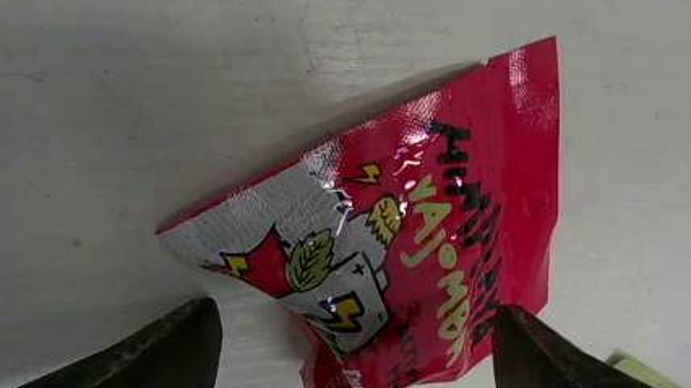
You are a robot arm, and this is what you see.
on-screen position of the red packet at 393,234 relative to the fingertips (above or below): above
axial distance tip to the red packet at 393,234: 1 centimetre
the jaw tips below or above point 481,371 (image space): above
